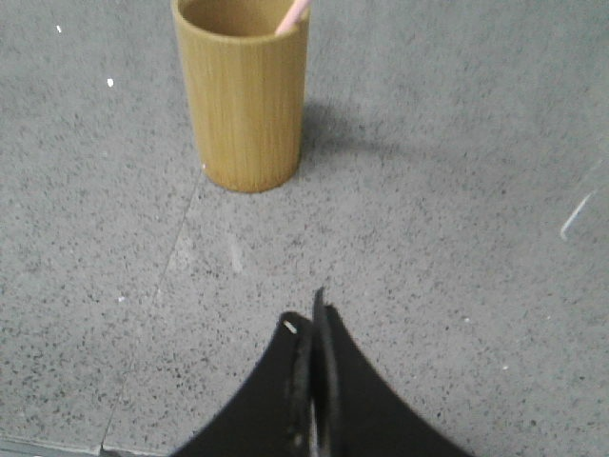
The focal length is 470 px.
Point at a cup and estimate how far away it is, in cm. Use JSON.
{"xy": [244, 70], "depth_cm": 26.9}
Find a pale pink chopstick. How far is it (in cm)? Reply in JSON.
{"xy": [290, 18], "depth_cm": 26.6}
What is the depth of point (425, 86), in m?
0.446
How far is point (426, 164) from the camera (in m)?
0.383
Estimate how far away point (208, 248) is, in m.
0.327
